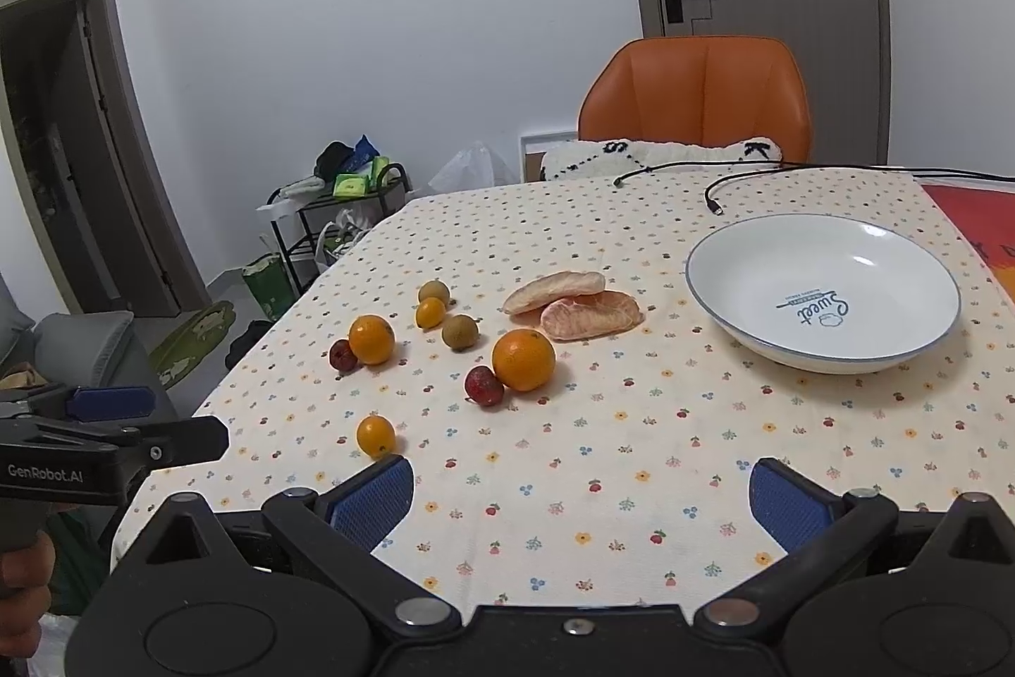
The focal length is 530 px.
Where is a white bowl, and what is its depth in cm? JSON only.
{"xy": [820, 293], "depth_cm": 38.8}
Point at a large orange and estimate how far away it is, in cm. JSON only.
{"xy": [522, 354], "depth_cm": 33.5}
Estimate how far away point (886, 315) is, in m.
0.350
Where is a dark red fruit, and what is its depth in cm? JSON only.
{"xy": [483, 389], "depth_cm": 33.3}
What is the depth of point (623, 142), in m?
0.981
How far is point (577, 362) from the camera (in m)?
0.368
